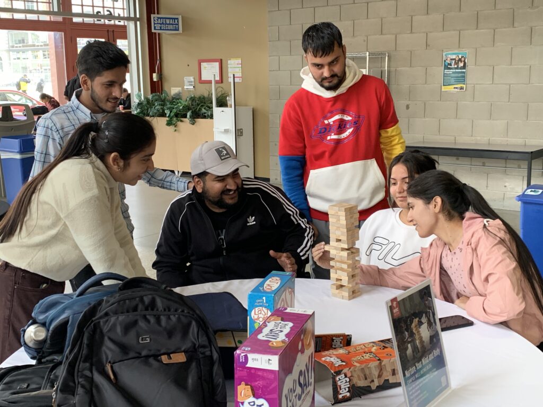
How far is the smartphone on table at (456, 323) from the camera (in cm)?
160.5
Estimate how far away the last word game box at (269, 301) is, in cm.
125.0
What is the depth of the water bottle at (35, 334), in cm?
124.2
